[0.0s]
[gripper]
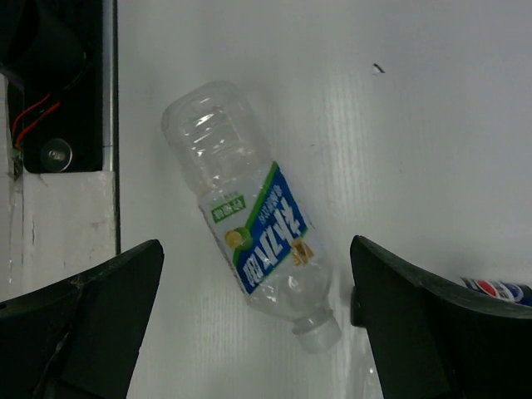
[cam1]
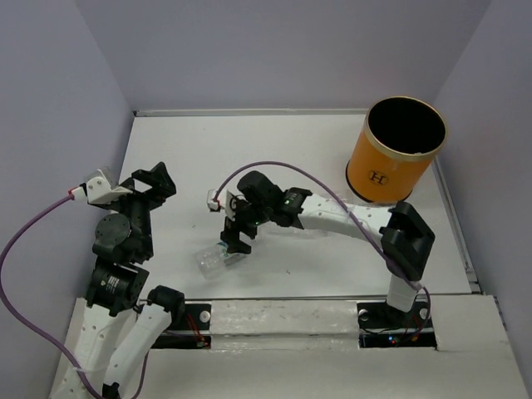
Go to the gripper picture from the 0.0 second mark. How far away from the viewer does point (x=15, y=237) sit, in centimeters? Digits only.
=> 30.7
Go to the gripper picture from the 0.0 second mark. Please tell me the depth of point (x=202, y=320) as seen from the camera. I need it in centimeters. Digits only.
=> 27.8
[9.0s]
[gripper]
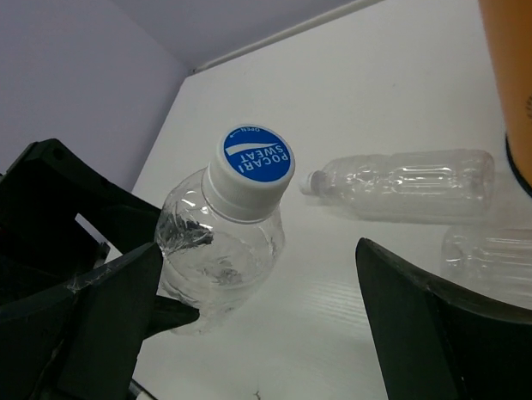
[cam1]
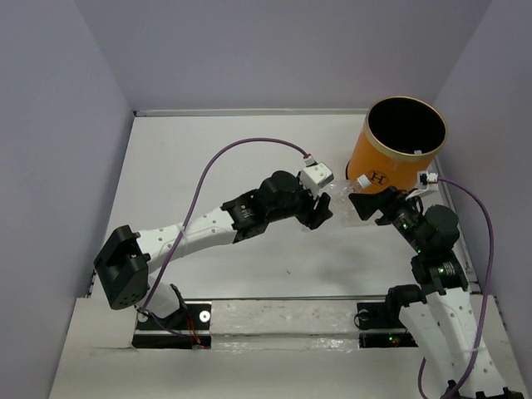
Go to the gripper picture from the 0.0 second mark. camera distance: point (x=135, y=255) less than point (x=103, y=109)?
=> Yes.
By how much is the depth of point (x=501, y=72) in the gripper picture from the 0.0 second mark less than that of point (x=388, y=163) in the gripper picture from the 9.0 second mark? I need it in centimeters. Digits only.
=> 15.6
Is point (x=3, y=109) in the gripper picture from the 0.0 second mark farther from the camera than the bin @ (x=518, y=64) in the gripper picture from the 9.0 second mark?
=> Yes.
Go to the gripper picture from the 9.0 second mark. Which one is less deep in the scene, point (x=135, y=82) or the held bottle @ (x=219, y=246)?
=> held bottle @ (x=219, y=246)
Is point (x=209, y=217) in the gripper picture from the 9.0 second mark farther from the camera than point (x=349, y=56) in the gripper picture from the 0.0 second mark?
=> No.
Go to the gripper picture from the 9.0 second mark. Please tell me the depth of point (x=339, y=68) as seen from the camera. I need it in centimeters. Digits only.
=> 55.1
